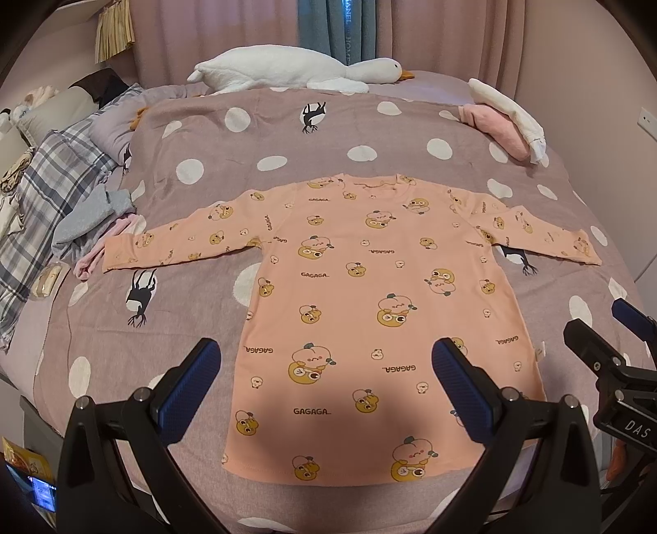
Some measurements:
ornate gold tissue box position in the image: No ornate gold tissue box in view.
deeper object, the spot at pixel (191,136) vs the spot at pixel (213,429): The spot at pixel (191,136).
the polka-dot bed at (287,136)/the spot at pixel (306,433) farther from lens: The polka-dot bed at (287,136).
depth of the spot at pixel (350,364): 24 centimeters.
